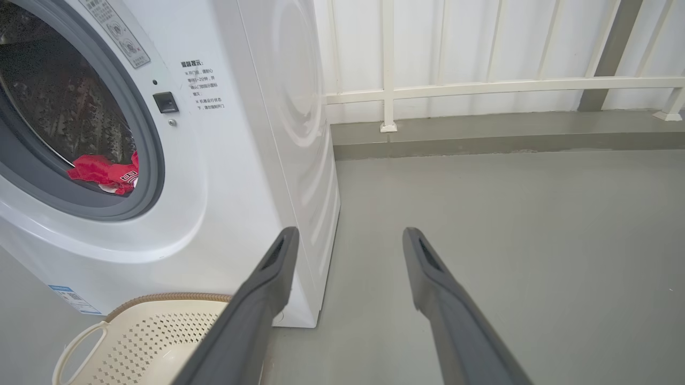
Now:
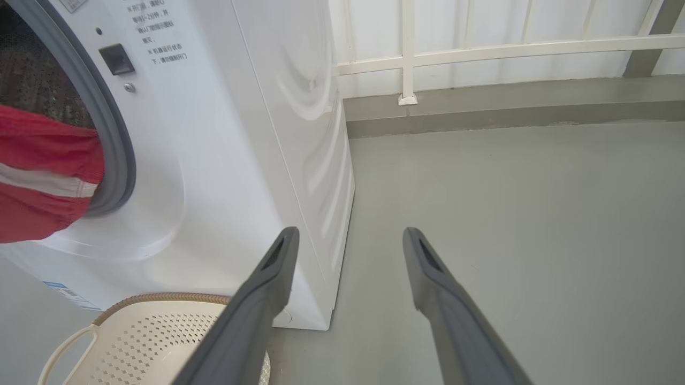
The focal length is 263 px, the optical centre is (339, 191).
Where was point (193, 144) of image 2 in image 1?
[218, 165]
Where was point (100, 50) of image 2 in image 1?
[154, 95]
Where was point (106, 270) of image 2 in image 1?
[118, 272]
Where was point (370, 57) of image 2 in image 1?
[356, 89]
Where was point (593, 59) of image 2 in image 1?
[550, 95]
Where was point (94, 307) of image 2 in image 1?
[95, 311]
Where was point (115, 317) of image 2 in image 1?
[122, 316]
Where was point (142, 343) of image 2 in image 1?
[144, 342]
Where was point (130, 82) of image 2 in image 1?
[173, 119]
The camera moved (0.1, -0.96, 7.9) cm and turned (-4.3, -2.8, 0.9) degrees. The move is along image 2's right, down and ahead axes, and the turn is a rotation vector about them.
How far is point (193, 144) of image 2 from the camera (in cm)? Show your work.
In image 1: (218, 165)
Lens distortion: small
With the camera's turn undone = (218, 165) rotated by (4.3, 2.8, -0.9) degrees = (232, 147)
Parallax in x = 232 - 193 = 39 px
Pixels from centre = 232 - 339 = -107 px
Depth = (focal length * move right - pixels from centre * move ahead) / parallax = (263 * 0.1 - (-107) * 7.9) / 39 = (26.3 - (-845.3)) / 39 = 871.6 / 39 = 22.3 cm
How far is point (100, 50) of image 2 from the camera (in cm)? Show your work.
In image 1: (154, 95)
Lens distortion: too large to triangulate
Depth: about 19.5 cm
